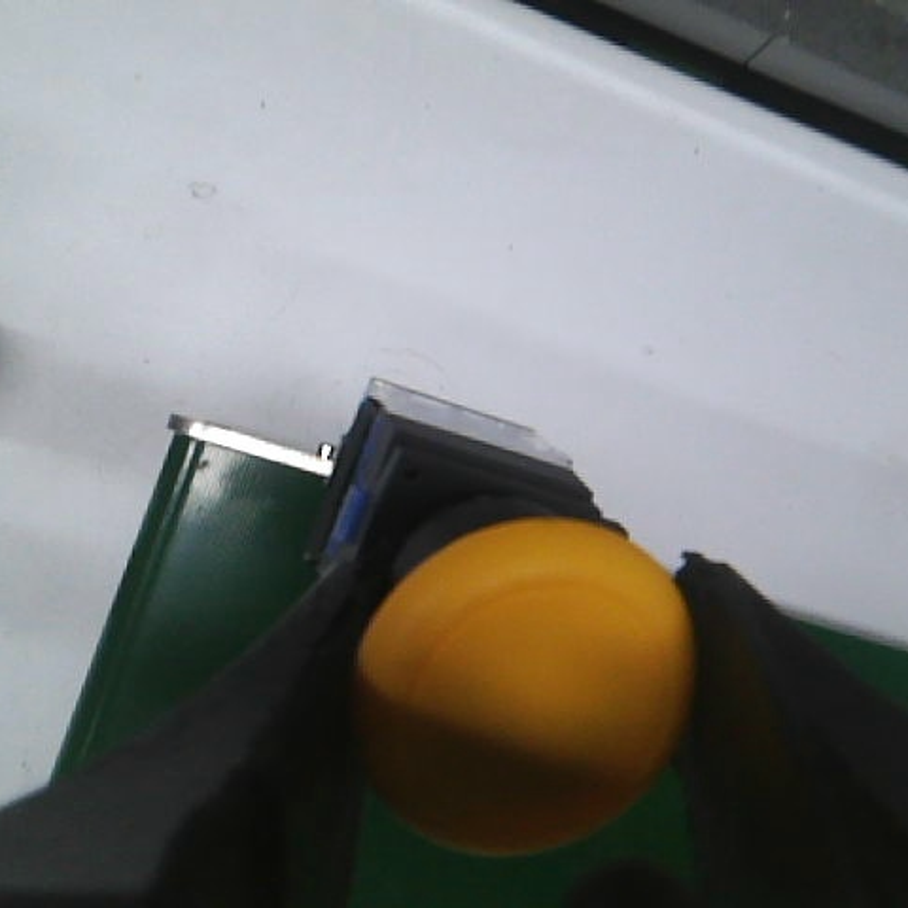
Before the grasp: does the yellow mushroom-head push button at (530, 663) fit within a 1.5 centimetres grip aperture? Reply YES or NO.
NO.
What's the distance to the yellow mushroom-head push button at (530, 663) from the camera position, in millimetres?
100 millimetres.
